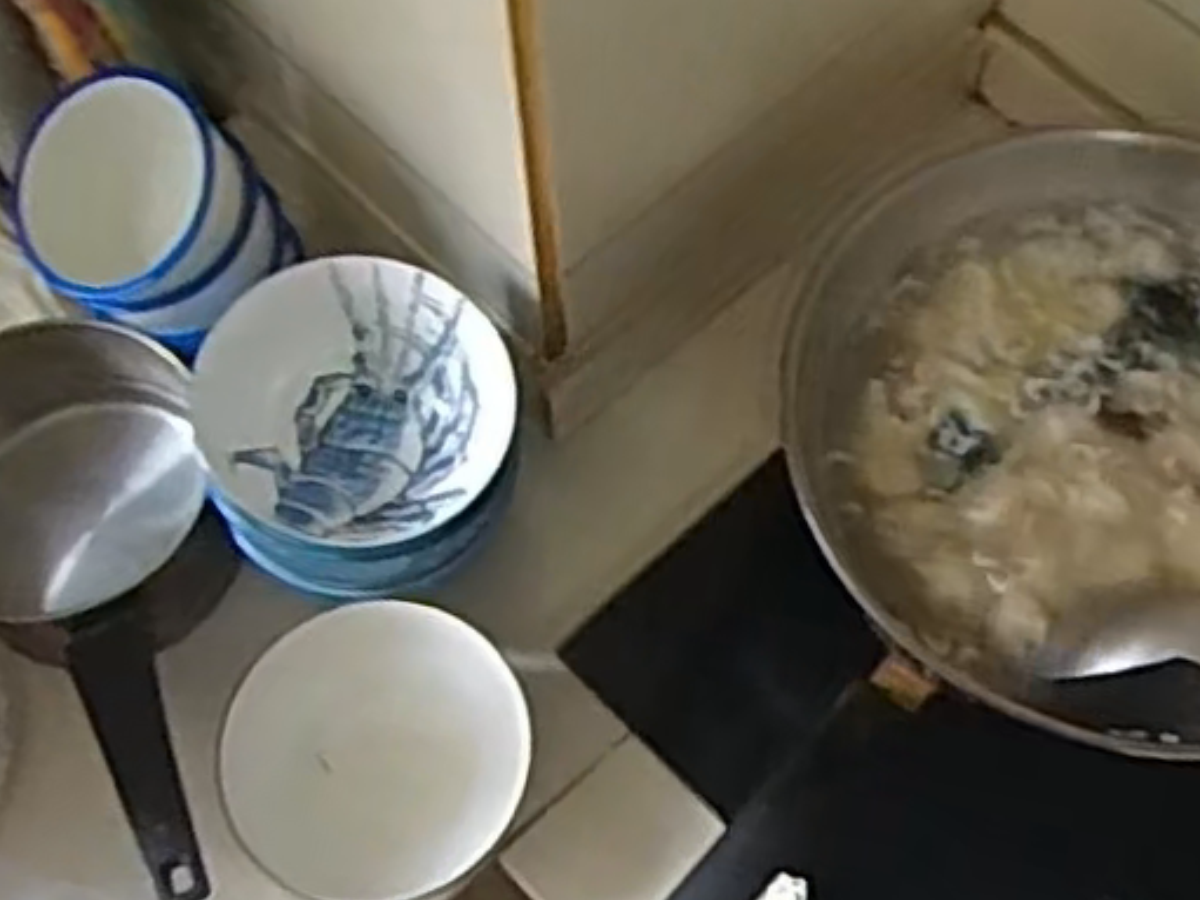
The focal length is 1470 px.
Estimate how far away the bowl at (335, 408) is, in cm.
70.6
